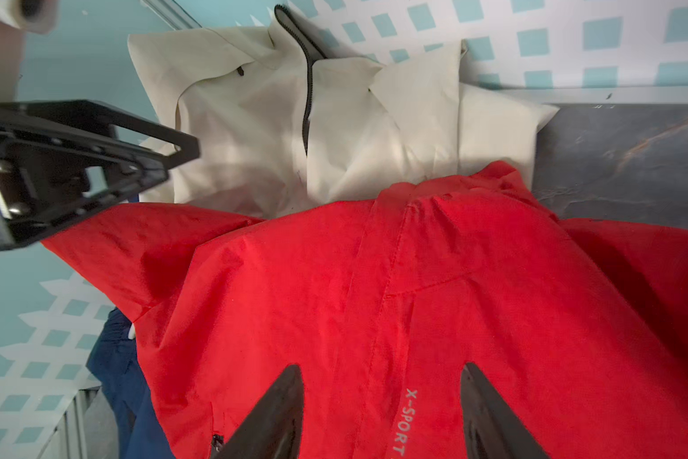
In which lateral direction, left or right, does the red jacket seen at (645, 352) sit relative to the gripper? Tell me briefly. Right.
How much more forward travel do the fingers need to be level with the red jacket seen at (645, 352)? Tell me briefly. Approx. 4.7 centimetres.
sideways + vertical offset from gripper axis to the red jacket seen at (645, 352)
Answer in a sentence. Move the gripper 13.4 centimetres right and 3.8 centimetres down.
